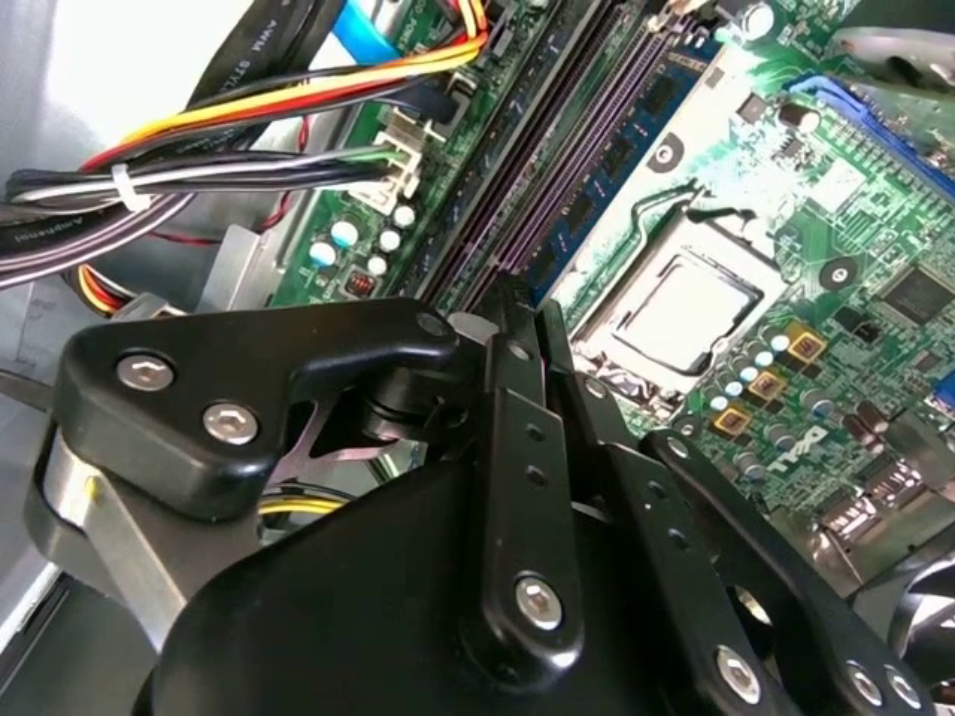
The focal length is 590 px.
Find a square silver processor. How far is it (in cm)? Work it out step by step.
Pixel: (697, 291)
Endpoints: (630, 372), (740, 238)
Apparent span = √((740 - 630)² + (372 - 238)²) = 173 px
Actual span ≈ 5.5 cm
Distance = focal length × actual span / apparent span = 590 × 5.5 / 173 = 18.8 cm
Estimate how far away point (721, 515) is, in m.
0.11
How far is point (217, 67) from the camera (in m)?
0.11
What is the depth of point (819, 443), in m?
0.23
